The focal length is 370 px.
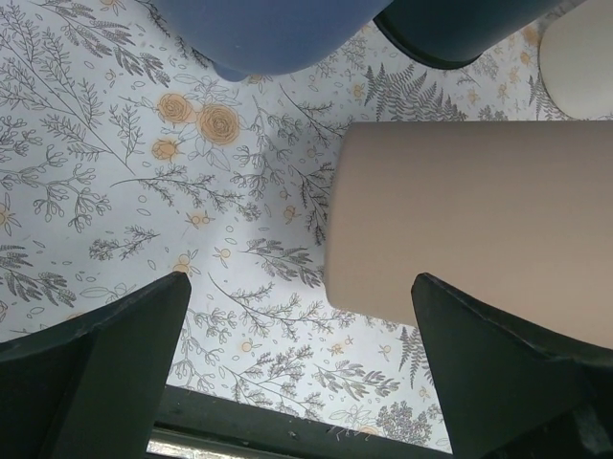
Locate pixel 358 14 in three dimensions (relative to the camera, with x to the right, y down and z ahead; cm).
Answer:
(3.5, -15.6, 26.0)

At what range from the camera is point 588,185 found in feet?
0.67

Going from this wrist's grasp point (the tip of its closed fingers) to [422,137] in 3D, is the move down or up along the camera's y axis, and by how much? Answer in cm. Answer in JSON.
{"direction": "up", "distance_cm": 8.6}

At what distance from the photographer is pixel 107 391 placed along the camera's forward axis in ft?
0.29

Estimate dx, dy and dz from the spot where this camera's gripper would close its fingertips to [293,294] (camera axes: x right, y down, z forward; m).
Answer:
(-0.011, 0.040, 0.220)

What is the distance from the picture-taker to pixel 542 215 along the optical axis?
8.22 inches

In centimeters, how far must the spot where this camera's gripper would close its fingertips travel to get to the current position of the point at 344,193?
11.5

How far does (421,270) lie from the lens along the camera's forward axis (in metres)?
0.23

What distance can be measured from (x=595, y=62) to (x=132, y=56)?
22.25 inches

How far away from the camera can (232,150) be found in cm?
35.2

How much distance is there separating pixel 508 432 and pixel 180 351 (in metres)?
0.29

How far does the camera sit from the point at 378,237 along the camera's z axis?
0.792 feet

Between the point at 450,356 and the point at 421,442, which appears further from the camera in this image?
the point at 421,442

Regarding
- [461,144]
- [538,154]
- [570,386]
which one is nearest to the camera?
[570,386]

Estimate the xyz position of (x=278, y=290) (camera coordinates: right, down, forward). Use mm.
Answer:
(-30, 54, 363)

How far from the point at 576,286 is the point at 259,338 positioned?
0.836 feet

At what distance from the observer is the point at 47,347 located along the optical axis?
0.243 feet

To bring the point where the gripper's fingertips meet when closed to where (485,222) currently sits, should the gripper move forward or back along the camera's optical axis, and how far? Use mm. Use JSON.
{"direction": "forward", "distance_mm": 70}

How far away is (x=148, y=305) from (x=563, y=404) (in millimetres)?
105

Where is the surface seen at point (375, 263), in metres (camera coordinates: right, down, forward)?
(0.044, 0.019, 0.245)

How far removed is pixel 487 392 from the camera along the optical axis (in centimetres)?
9.1

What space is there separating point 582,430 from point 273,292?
1.018 feet

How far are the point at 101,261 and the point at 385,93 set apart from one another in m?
0.34

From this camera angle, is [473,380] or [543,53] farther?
[543,53]

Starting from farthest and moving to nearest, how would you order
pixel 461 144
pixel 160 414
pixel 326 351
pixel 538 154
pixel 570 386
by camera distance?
pixel 326 351, pixel 160 414, pixel 461 144, pixel 538 154, pixel 570 386

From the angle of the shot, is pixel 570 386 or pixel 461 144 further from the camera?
pixel 461 144

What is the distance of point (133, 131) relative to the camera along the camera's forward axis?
1.040 feet
